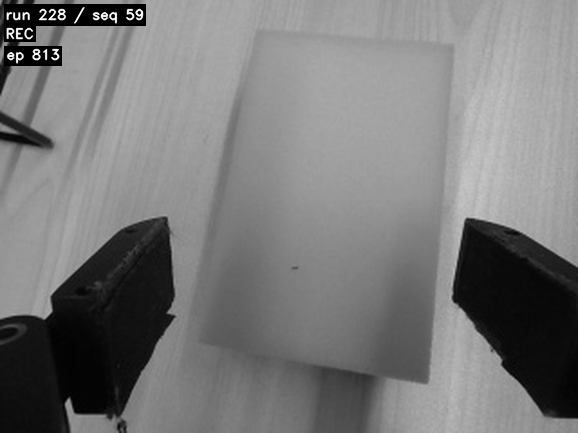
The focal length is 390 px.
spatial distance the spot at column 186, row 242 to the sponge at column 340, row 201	7.0cm.
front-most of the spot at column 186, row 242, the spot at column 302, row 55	The spot at column 302, row 55.
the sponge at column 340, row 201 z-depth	12.4cm.
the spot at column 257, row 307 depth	11.9cm.
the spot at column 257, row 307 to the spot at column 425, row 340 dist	5.0cm.
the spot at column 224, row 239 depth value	12.4cm.
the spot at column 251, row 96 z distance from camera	13.4cm.
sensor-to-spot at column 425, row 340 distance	11.5cm.
